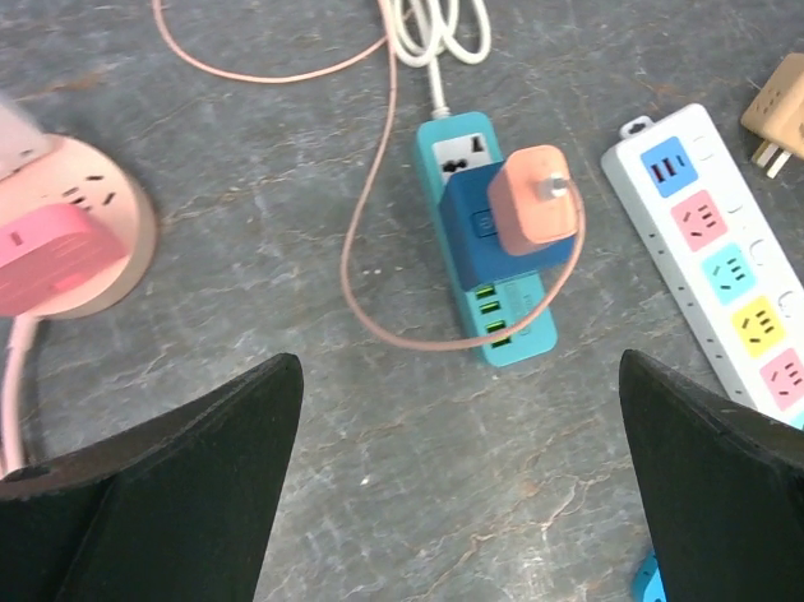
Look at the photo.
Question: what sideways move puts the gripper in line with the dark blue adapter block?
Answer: right by 13 mm

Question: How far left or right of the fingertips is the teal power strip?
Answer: left by 3 mm

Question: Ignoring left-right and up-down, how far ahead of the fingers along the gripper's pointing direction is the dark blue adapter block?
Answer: around 110 mm

